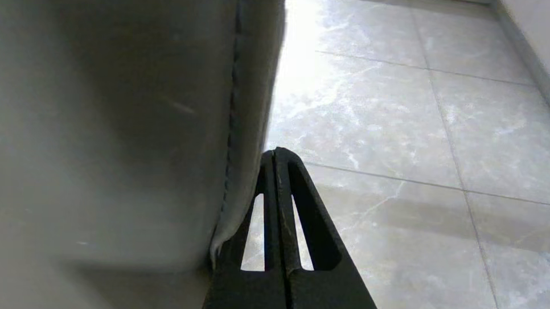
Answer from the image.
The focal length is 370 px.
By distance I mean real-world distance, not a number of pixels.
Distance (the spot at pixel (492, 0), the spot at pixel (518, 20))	0.15m.
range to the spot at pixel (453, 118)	1.34m.
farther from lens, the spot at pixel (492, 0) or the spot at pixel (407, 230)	The spot at pixel (492, 0).
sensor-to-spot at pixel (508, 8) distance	1.88m.
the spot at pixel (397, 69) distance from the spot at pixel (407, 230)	0.77m.
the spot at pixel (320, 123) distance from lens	1.23m.
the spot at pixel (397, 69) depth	1.52m.
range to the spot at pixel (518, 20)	1.82m.
